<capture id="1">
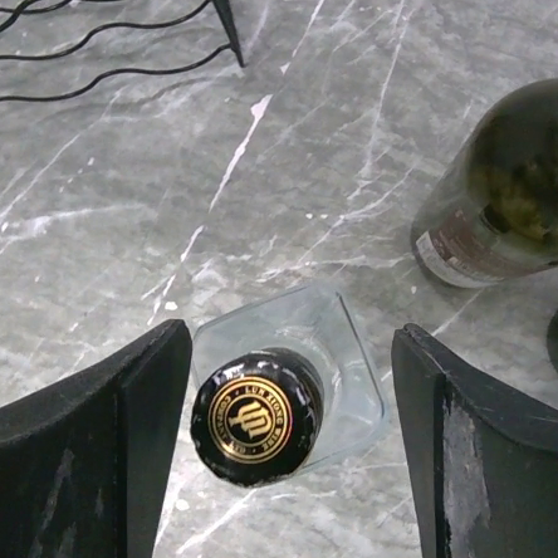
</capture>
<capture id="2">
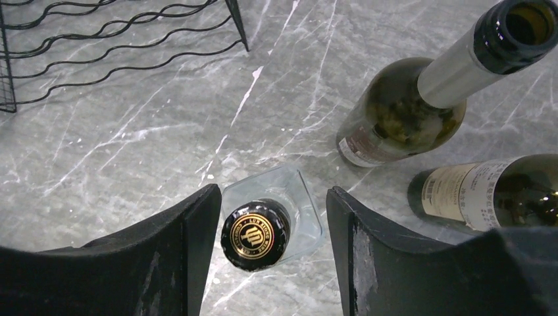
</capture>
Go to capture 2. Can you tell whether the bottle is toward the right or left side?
right
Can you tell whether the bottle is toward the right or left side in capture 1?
right
